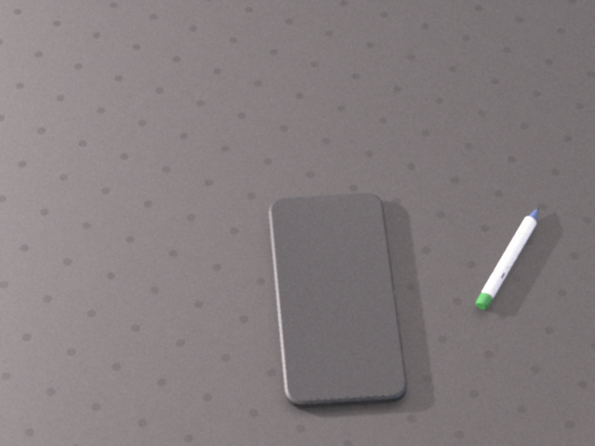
Straight-line distance, the surface at (288, 296) to the pen at pixel (507, 260): 0.146 metres.
As the crow flies, the phone at pixel (336, 301) to the surface at (182, 303) is 0.099 metres.
The camera depth at the surface at (288, 296) is 1.197 metres.
In this image, the depth of the pen at pixel (507, 260) is roughly 1.216 metres.
